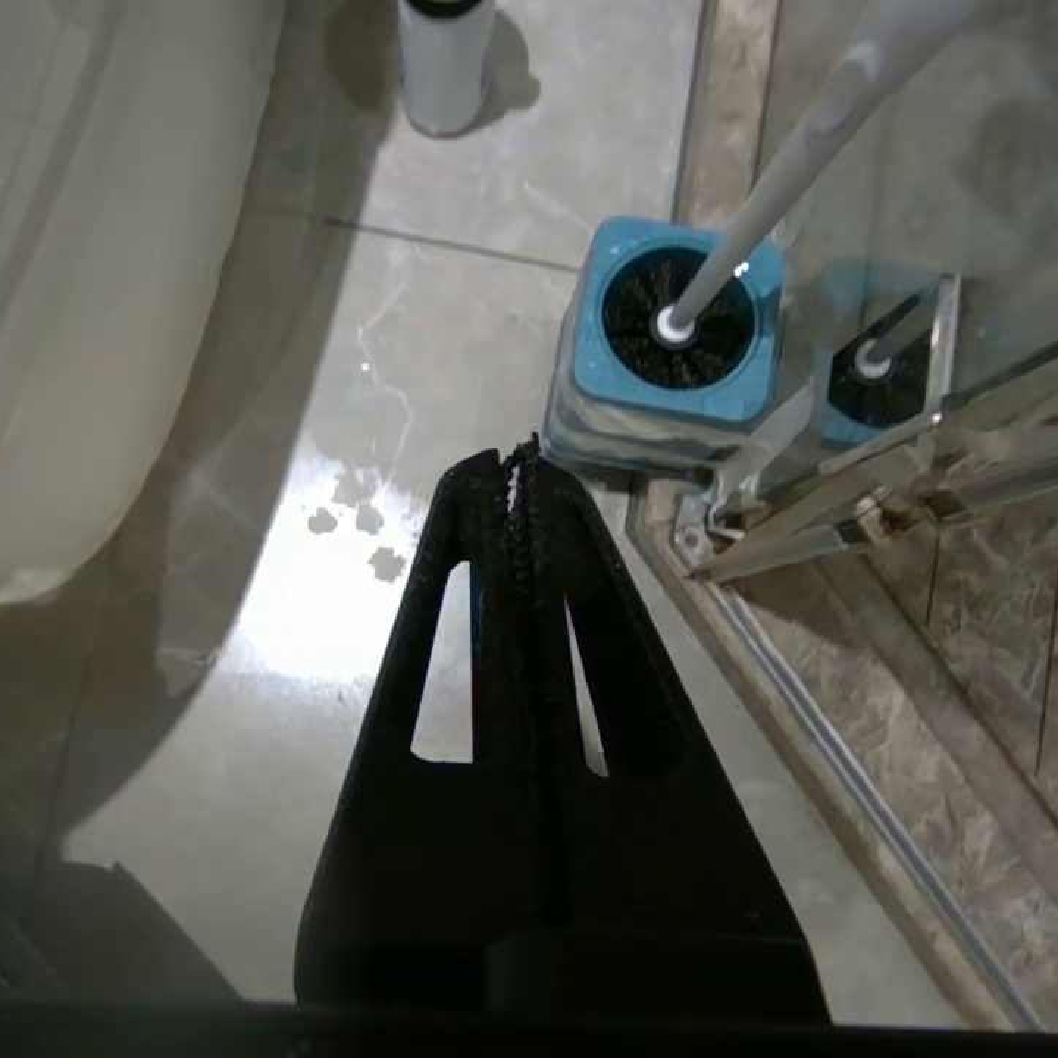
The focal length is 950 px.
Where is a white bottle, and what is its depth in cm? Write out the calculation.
Pixel: (445, 83)
Opposite edges: (401, 68), (485, 68)
Size in pixels = 485 - 401 = 84 px
Actual size ~ 5.2 cm
Depth = focal length * actual size / size in pixels = 950 * 5.2 / 84 = 58.8 cm
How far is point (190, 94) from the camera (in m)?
0.529
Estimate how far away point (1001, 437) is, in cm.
26.9
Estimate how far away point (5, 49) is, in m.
0.267
